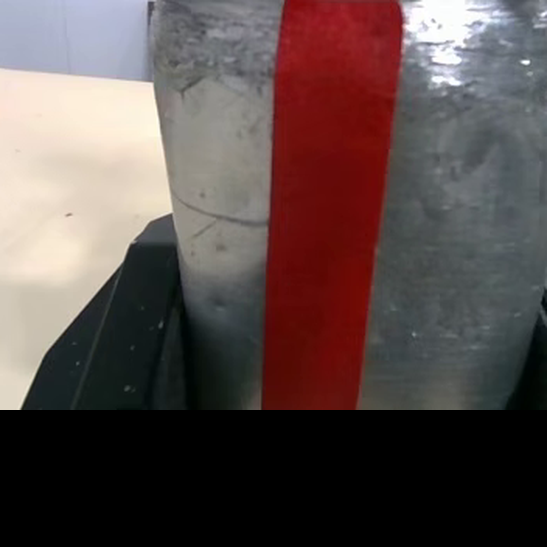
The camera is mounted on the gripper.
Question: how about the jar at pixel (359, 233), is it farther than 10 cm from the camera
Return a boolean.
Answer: False

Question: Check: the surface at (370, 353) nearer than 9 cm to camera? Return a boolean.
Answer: True

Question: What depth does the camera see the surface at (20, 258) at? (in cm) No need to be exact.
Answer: About 37 cm

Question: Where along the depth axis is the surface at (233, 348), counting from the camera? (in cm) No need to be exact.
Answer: About 7 cm

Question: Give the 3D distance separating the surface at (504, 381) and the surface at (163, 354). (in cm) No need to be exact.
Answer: About 4 cm

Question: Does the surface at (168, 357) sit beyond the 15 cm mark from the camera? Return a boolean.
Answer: False

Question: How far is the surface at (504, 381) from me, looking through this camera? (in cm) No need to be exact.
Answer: About 7 cm

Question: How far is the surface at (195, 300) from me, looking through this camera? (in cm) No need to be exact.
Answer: About 7 cm

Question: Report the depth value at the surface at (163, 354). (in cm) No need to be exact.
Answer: About 6 cm

